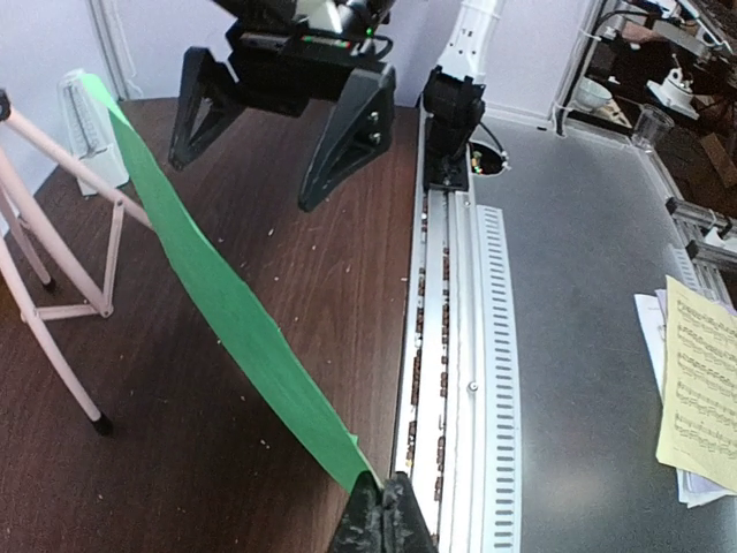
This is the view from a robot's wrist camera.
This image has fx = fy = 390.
If you stretched a string from the metal rail at x=461, y=347 straight to the spot at x=517, y=486, how long would it be?
[A] 32cm
[B] 16cm
[B]
I'm trying to tell which is farther from the camera, the spot at x=517, y=486 or the metal rail at x=461, y=347.
[A] the spot at x=517, y=486
[B] the metal rail at x=461, y=347
[B]
Is the spot at x=606, y=378 nearer the camera than the spot at x=221, y=444, or is it the reverse?
[A] the spot at x=221, y=444
[B] the spot at x=606, y=378
[A]
Between the spot at x=260, y=502 and the spot at x=623, y=317, how much farther out is the latter?
[A] 9cm
[B] 14cm
[B]
